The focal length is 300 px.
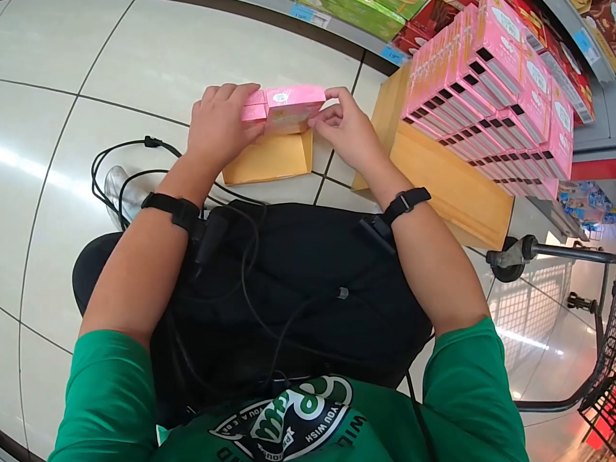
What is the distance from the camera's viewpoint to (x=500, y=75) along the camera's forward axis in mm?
270

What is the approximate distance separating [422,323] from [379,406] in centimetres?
16.3

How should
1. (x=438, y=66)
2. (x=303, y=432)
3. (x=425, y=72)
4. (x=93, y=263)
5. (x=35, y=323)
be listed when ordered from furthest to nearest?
1. (x=35, y=323)
2. (x=425, y=72)
3. (x=438, y=66)
4. (x=93, y=263)
5. (x=303, y=432)

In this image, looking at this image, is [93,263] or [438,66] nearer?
[93,263]

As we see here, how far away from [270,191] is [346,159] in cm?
19.6

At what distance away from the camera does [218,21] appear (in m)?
0.515

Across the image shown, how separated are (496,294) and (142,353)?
0.868 m

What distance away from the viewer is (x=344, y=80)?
1.977 ft

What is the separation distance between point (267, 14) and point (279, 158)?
34.5cm

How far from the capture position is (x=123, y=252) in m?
0.277

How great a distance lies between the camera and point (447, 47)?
352 mm

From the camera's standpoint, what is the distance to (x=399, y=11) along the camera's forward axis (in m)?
0.396

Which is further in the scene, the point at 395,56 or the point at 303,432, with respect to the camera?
the point at 395,56

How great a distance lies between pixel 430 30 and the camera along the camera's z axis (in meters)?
0.408

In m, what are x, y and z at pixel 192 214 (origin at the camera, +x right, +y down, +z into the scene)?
(-0.140, -0.020, 0.339)

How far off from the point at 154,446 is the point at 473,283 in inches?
16.04

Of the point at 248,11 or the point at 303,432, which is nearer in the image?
the point at 303,432

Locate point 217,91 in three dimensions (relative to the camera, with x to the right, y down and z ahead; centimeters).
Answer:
(-12.4, -20.2, 37.6)

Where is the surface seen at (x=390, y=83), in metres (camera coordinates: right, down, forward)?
(0.188, -0.312, 0.557)

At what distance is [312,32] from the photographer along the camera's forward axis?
0.556m

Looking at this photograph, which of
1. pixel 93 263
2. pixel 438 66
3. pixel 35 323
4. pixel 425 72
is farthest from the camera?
pixel 35 323

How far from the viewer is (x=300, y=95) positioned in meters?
0.377

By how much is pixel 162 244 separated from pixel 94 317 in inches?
4.52
